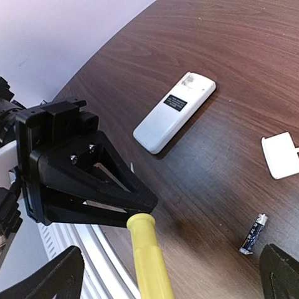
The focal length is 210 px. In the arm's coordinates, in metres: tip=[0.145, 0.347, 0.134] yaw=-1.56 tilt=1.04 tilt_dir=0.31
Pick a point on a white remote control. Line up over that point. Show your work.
White remote control: at (175, 112)
Spot straight below the gripper: (229, 260)
Gap right in the picture: about -0.042 m
Gap up in the picture: about 0.186 m
Picture right, in the arm's axes = (cos(yaw), sin(yaw)) = (cos(-1.56), sin(-1.56)) = (0.011, -1.000)
Picture up, in the arm's axes = (-sin(yaw), cos(yaw)) = (1.000, 0.011)
Move = gap right * picture right + gap up * picture up = -0.042 * (0.011, -1.000) + 0.186 * (1.000, 0.011) = (0.186, 0.044) m
Target = tip + move = (0.145, 0.347) + (0.186, 0.044) = (0.331, 0.391) m
Length of the move = sqrt(0.186^2 + 0.044^2) = 0.191 m
Already lined up (within 0.02 m)? 0.191 >= 0.02, so no
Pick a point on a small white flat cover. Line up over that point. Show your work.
Small white flat cover: at (282, 155)
Spot straight below the gripper: (229, 260)
Gap right in the picture: about 0.073 m
Gap up in the picture: about 0.098 m
Picture right, in the arm's axes = (cos(yaw), sin(yaw)) = (cos(-1.56), sin(-1.56)) = (0.011, -1.000)
Picture up, in the arm's axes = (-sin(yaw), cos(yaw)) = (1.000, 0.011)
Move = gap right * picture right + gap up * picture up = 0.073 * (0.011, -1.000) + 0.098 * (1.000, 0.011) = (0.099, -0.072) m
Target = tip + move = (0.145, 0.347) + (0.099, -0.072) = (0.244, 0.275) m
Length of the move = sqrt(0.099^2 + (-0.072)^2) = 0.122 m
Already lined up (within 0.02 m)? 0.122 >= 0.02, so no
